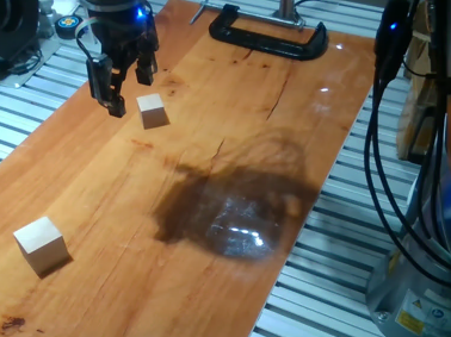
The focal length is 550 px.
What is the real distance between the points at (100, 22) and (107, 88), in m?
0.09
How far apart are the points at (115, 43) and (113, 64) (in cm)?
3.4
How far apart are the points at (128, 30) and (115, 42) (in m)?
0.02
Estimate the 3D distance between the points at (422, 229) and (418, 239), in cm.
1.5
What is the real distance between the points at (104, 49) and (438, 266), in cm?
51.7
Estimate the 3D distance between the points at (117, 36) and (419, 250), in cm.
47.9
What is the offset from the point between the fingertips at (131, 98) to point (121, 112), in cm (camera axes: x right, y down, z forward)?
-1.1, 2.9, -3.7
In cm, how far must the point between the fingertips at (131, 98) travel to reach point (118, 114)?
4.9
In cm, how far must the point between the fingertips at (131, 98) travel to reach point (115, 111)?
5.6
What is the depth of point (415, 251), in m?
0.70
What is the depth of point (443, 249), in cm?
67.0
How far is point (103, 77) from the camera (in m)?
0.74
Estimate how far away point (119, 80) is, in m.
0.77
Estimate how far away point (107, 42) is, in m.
0.73
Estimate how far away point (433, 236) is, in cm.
68.0
